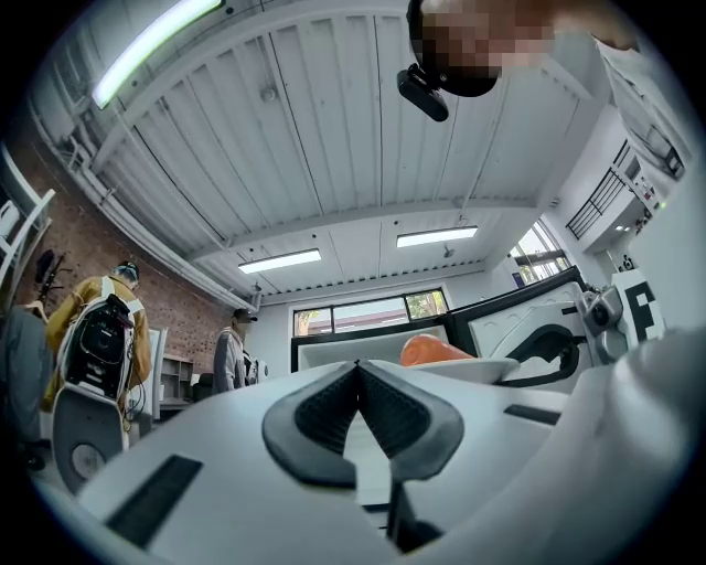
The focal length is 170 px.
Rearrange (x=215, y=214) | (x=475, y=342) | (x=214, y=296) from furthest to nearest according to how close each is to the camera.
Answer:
(x=214, y=296) > (x=215, y=214) > (x=475, y=342)

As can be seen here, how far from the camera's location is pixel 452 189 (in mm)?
1757

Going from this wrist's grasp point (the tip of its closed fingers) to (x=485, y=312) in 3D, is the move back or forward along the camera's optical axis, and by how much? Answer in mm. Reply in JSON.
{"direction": "forward", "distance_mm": 204}

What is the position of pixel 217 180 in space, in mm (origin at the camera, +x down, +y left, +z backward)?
(-1047, 1390, -1266)

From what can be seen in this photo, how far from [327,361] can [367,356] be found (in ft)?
0.360

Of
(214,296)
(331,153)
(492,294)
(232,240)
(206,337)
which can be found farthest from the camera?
(492,294)

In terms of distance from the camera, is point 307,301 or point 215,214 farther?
point 307,301

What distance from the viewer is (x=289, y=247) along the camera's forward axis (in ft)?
7.733

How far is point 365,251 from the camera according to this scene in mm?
2697

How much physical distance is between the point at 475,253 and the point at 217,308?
539.5cm

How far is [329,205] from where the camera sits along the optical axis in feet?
6.026

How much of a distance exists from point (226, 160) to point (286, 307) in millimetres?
2949

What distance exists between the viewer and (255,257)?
240.7cm

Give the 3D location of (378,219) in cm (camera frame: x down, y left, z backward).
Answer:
(-74.0, -30.0, -186.3)

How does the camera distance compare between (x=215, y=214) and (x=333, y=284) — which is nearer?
(x=215, y=214)

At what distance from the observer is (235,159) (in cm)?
115.1

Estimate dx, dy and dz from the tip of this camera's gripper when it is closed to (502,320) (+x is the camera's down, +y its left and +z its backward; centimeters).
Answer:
(3.3, -32.7, -18.4)

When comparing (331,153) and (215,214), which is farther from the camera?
(215,214)

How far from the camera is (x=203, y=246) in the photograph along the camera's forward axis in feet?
6.400

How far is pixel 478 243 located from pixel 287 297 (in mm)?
4190

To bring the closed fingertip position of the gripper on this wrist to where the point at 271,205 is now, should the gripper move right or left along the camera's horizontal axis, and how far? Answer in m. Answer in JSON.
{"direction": "left", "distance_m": 0.939}

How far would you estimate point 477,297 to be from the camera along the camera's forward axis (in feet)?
10.918

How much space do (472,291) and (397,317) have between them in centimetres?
189.6

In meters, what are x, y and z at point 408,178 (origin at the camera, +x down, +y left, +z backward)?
(-1.154, -0.614, -1.618)

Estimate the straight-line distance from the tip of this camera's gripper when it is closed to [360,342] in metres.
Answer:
0.314

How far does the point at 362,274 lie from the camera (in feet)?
10.884

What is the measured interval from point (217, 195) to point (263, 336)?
2.841 m
